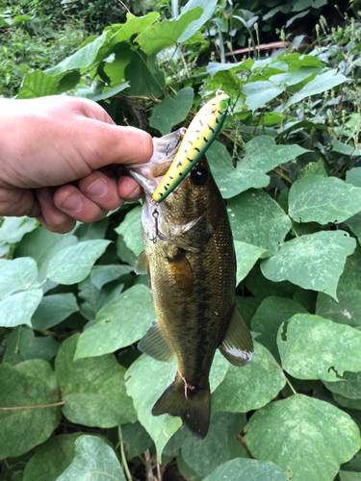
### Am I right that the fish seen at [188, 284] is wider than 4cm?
Yes

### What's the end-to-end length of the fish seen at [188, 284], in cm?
27.3cm

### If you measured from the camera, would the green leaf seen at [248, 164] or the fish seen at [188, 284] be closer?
The fish

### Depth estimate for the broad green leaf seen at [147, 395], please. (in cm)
43.3cm

